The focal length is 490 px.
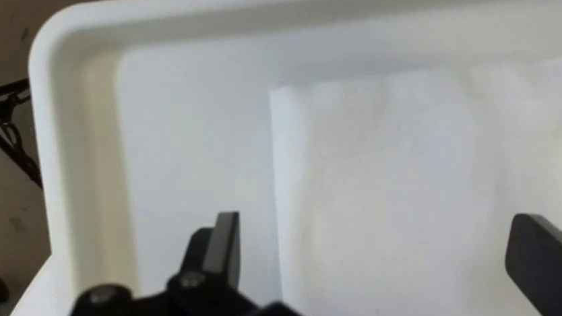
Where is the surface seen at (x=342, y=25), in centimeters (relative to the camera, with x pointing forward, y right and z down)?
(25.2, 3.1, -6.7)

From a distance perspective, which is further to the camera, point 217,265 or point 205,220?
point 205,220

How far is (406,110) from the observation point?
25.2 cm

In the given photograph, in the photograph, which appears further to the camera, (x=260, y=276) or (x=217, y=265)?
(x=260, y=276)

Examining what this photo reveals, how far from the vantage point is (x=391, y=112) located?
253 mm

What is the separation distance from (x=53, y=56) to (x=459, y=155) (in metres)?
0.21

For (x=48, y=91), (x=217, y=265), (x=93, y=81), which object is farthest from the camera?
(x=93, y=81)

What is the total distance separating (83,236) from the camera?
0.25 metres

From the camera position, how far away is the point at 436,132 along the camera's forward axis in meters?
0.25

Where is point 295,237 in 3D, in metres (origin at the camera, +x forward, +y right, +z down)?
(0.257, 0.008, 0.042)

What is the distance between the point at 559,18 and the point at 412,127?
0.09 meters

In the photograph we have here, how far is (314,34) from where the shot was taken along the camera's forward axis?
255 millimetres

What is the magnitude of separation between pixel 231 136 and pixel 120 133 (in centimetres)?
5.9

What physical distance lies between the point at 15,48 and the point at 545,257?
1.14 m

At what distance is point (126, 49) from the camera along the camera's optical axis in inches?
10.20

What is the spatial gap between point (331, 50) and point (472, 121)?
7.9 cm

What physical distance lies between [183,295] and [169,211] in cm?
15.6

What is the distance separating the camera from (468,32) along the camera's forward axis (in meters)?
0.25

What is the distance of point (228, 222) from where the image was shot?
0.485ft

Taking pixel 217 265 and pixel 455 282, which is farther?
pixel 455 282

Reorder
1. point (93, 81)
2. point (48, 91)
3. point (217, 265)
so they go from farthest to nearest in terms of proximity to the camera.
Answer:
point (93, 81), point (48, 91), point (217, 265)

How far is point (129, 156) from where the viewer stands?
0.864 feet

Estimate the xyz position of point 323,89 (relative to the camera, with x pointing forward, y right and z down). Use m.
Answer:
(0.255, 0.022, -0.035)
